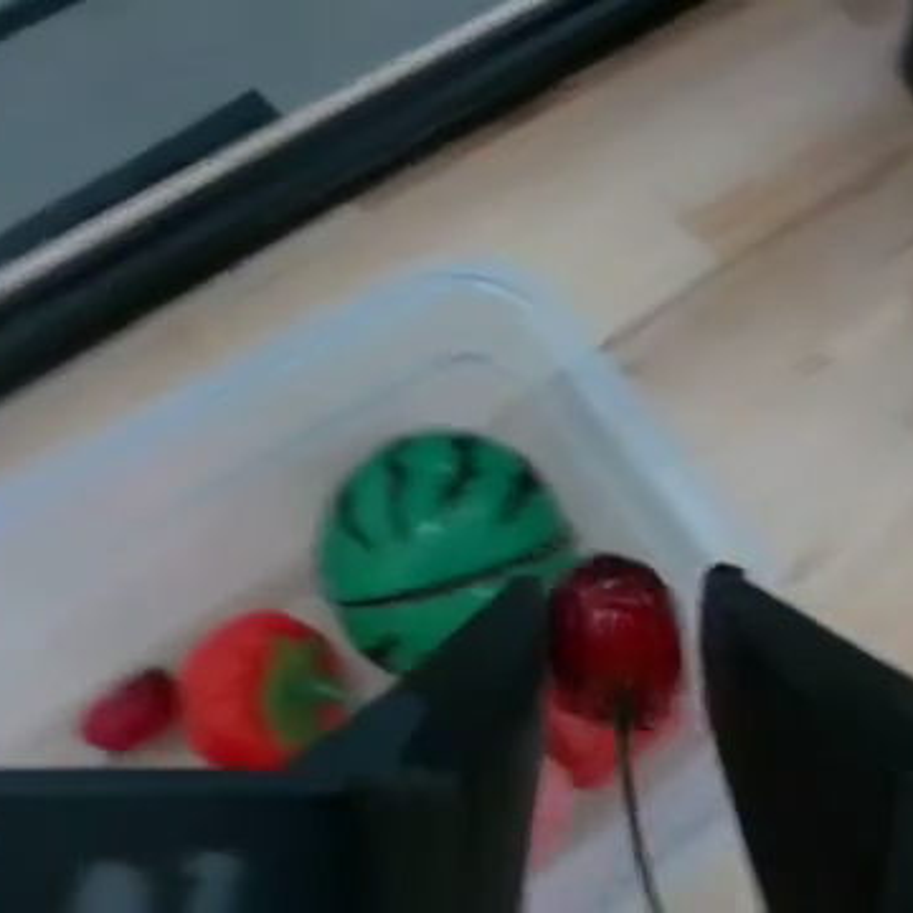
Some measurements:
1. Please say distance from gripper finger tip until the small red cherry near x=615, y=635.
Around 0.8 centimetres.
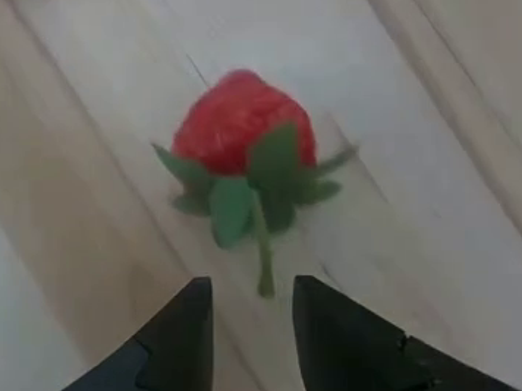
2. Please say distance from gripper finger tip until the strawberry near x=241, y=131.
Around 3.7 centimetres.
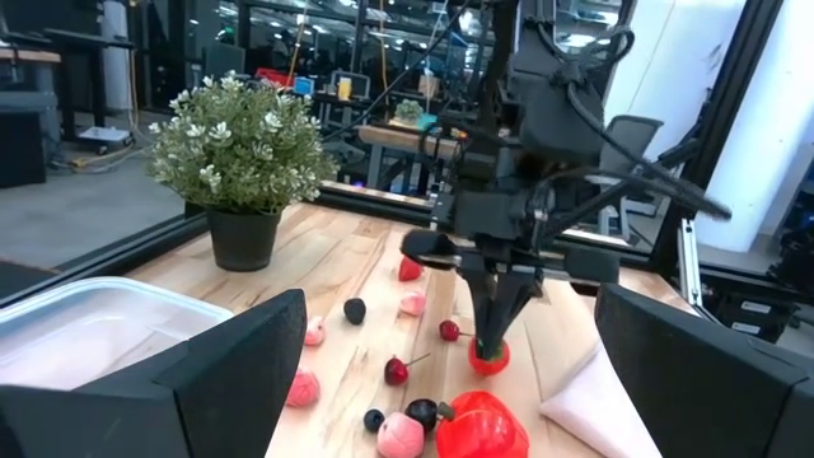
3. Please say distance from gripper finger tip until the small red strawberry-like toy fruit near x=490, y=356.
Around 27.4 centimetres.
